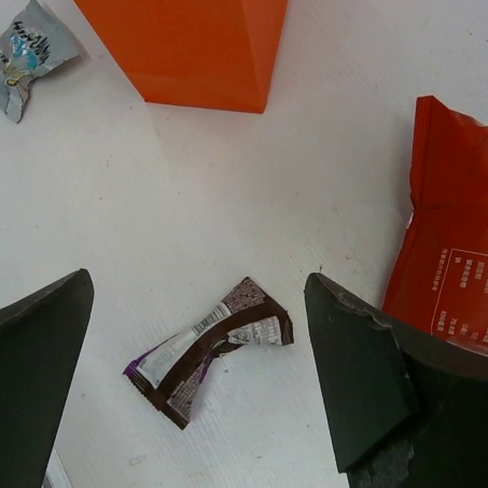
> Tell me the sideways offset of the red chip bag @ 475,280 relative to the end effector. Report lengths in centimetres. Format: JSON Use signs: + is right.
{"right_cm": 15.8}
> The distance from the gripper fingertips to the brown-white packet @ 168,374 is what (centimetres)? Format: JSON
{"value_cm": 18.2}
> Robot self-check: advance 7 cm in gripper direction; still short of the red chip bag? Format: JSON
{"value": false}
